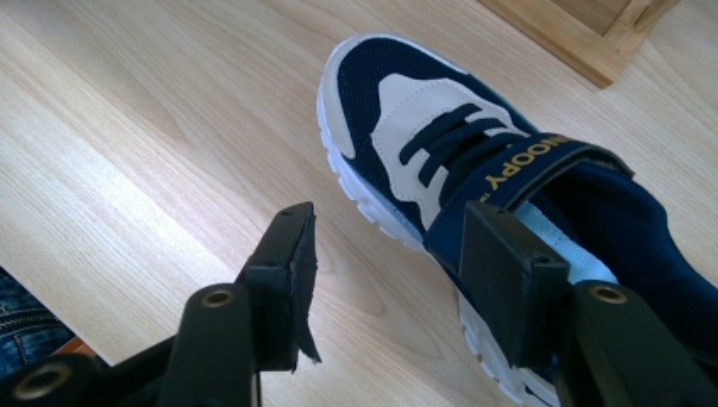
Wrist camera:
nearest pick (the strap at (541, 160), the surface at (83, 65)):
the strap at (541, 160)
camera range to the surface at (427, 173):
15.0 cm
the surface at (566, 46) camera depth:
21.8 cm
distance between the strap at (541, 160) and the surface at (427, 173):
4.3 cm
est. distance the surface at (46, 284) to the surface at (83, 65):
13.2 cm
